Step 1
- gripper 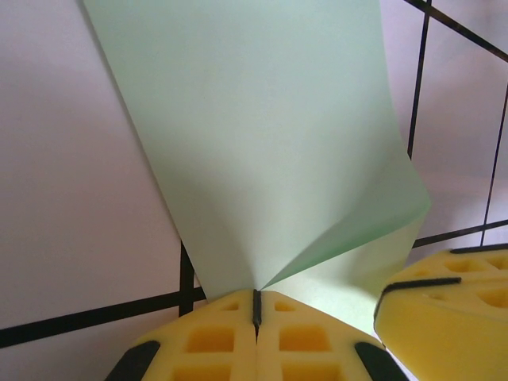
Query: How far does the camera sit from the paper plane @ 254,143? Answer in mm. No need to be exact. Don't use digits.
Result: Eighty-eight millimetres
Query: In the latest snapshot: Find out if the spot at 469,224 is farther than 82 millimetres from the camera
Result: Yep
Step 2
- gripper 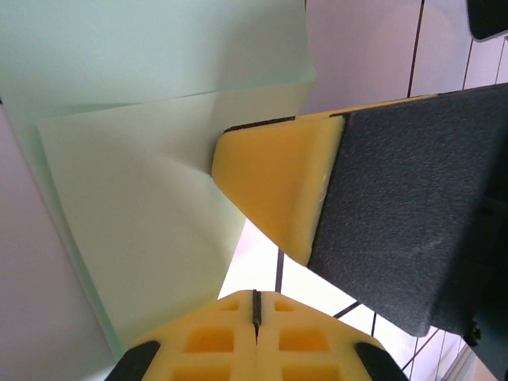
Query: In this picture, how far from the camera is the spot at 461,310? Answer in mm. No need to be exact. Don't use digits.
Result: Seventy-two millimetres
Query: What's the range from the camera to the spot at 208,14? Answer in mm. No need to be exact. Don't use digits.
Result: Eighty-six millimetres
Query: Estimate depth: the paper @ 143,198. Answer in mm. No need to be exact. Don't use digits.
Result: Eighty-three millimetres
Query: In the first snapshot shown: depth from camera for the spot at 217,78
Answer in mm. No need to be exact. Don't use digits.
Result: Seventy-eight millimetres
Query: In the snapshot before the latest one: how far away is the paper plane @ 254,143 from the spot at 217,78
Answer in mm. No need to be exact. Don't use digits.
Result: Twenty millimetres
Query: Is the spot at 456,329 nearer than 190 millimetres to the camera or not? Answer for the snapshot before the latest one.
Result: Yep
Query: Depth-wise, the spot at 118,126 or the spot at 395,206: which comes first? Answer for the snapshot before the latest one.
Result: The spot at 118,126
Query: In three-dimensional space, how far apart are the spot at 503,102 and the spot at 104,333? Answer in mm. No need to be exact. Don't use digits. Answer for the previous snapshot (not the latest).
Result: Two hundred thirty-one millimetres
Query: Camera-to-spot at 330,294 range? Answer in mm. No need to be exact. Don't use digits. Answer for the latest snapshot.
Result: One hundred sixty-one millimetres
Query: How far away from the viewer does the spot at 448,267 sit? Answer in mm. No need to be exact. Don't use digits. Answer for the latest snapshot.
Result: Sixty-seven millimetres
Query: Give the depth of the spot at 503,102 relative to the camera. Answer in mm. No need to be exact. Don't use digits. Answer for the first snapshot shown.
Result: One hundred eighty-four millimetres
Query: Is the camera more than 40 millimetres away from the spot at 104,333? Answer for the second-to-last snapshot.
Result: Yep
